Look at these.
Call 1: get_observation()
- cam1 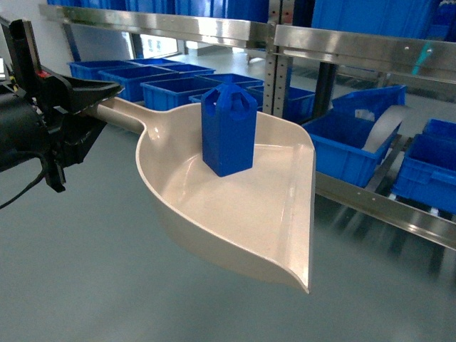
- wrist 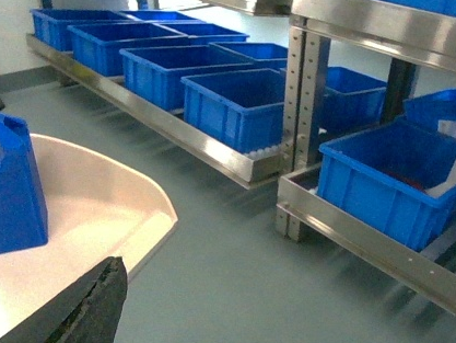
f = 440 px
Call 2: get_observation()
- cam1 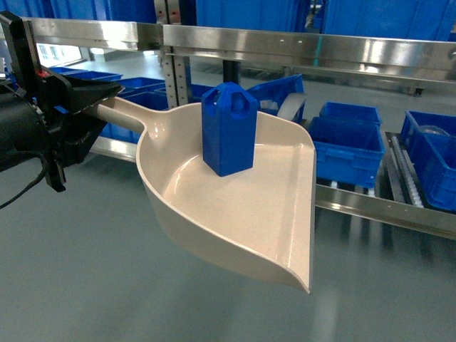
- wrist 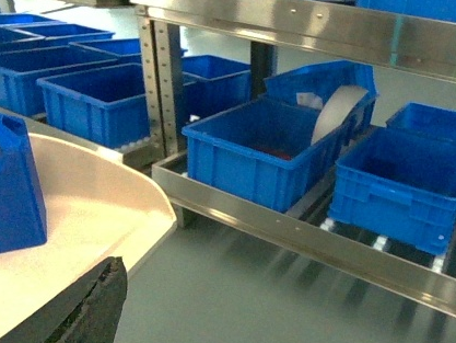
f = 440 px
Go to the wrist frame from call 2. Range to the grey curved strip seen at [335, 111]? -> 1.43 meters
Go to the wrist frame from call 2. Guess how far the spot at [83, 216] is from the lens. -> 0.35 meters
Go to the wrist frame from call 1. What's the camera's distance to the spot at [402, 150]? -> 1.47 meters
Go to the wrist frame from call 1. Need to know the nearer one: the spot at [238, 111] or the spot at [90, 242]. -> The spot at [90, 242]
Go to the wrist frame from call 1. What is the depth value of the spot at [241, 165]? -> 1.47 meters
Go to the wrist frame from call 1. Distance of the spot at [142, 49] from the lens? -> 1.97 meters
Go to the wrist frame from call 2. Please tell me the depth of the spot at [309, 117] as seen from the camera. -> 1.52 meters
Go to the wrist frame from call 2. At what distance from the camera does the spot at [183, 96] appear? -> 1.39 meters
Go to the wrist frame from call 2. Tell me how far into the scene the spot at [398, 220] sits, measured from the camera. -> 1.09 meters
